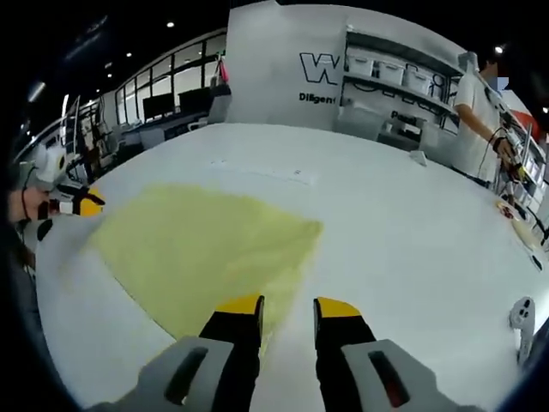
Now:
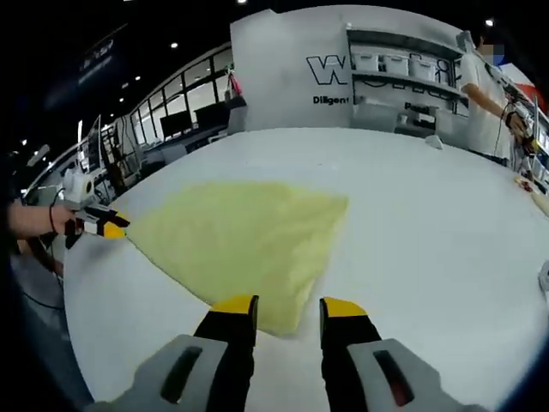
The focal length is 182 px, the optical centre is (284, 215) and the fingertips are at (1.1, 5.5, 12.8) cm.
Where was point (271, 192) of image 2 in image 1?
[240, 206]
